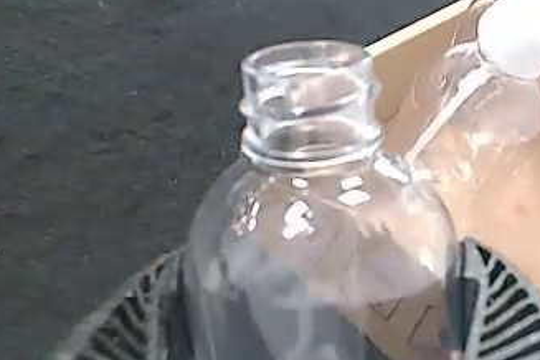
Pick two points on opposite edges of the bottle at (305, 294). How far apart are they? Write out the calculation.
Real size ≈ 4.2 cm
Endpoints: (187, 294), (459, 294)
Size in pixels = 459 − 187 = 272 px
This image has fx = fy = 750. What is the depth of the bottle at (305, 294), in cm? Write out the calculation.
Distance from the camera = focal length × real size ÷ size in pixels = 750 × 4.2 ÷ 272 = 11.6 cm
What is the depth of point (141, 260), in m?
0.244
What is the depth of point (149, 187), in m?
0.263
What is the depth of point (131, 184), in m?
0.262
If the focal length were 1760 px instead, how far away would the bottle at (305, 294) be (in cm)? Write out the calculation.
Distance from the camera = focal length × real size ÷ size in pixels = 1760 × 4.2 ÷ 272 = 27.2 cm
